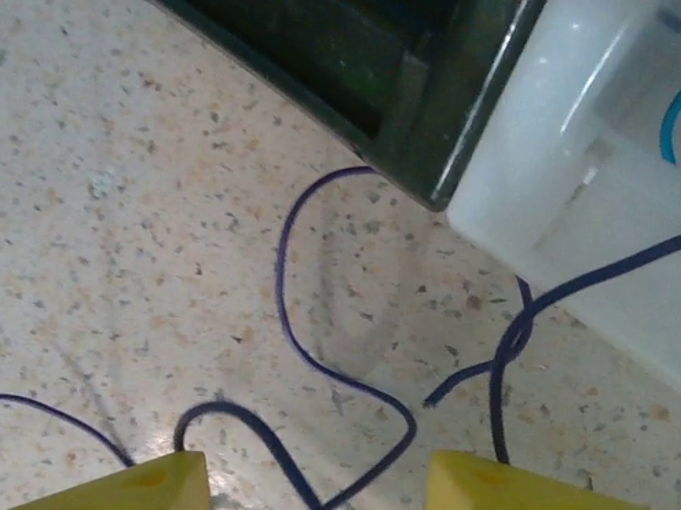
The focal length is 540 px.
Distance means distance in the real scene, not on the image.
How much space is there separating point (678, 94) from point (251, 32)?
0.08 m

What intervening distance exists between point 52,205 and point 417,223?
111mm

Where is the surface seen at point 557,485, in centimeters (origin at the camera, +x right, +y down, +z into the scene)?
(3.0, 3.2, 7.6)

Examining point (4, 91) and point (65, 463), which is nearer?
point (65, 463)

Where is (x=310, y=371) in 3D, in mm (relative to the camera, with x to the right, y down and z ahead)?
(-7, 28, 129)

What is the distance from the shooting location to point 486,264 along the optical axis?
0.12 m

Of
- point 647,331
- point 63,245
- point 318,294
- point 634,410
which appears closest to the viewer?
point 647,331

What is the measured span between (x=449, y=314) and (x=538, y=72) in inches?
2.43

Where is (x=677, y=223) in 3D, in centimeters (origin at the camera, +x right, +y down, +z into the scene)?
(4.4, -0.4, 7.3)

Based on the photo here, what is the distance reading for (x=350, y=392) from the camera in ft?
0.41

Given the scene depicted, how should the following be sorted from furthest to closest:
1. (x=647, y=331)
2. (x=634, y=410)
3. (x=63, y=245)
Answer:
(x=63, y=245), (x=634, y=410), (x=647, y=331)

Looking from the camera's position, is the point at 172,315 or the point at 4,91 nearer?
the point at 172,315

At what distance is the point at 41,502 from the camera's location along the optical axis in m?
0.07

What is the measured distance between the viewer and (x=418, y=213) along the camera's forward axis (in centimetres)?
12.6

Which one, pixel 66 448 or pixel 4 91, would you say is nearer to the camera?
pixel 66 448

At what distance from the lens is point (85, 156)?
0.516 feet

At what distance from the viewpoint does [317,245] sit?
5.20 inches

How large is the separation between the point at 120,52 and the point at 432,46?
0.372ft

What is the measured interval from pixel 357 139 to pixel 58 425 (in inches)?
4.75

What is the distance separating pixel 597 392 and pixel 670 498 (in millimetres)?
23

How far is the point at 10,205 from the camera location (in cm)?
16.4

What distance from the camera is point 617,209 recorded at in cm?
7.7

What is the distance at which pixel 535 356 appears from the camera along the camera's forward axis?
11.5cm
